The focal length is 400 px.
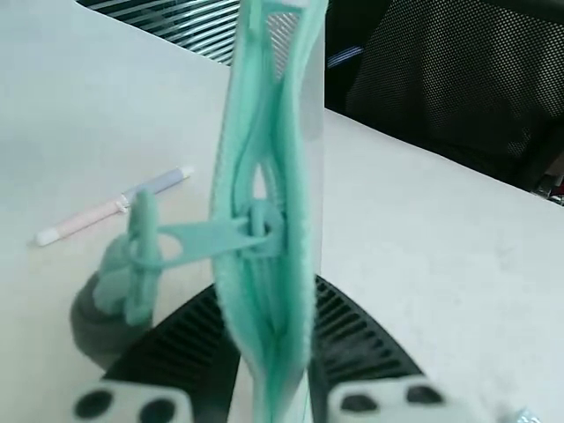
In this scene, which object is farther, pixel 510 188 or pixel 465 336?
pixel 510 188

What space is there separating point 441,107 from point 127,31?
438mm

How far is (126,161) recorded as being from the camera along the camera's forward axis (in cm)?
36.7

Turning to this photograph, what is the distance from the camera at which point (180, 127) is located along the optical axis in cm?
41.4

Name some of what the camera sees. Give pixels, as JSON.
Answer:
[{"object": "pouch", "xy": [269, 203]}]

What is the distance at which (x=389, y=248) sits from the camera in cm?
35.1

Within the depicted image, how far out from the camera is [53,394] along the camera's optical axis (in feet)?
0.749

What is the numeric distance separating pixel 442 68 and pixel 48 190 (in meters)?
0.466

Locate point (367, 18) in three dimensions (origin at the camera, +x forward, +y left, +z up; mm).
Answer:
(518, -99, 252)

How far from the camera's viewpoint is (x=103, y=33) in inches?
20.41

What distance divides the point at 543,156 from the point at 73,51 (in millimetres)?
621

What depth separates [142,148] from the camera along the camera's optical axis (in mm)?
382

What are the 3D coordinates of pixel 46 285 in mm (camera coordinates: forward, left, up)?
(272, 168, -51)

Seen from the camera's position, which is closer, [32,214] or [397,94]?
[32,214]

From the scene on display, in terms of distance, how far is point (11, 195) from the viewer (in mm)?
320

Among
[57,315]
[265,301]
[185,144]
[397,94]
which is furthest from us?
[397,94]

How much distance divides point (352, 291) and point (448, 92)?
0.350 m

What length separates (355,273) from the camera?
1.069 feet
